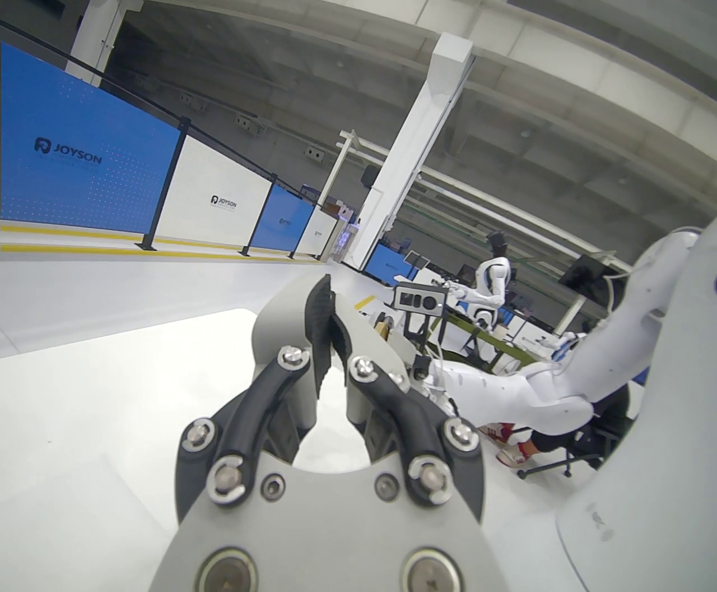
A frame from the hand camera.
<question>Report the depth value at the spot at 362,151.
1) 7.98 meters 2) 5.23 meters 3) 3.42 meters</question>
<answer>1</answer>
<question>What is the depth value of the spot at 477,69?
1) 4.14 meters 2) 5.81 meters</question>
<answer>2</answer>
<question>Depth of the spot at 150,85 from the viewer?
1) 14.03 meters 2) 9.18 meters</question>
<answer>2</answer>
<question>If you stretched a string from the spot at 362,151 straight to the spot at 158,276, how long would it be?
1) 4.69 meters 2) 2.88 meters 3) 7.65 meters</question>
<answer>3</answer>
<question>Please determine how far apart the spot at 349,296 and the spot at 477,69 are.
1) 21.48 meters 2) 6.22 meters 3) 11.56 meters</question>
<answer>2</answer>
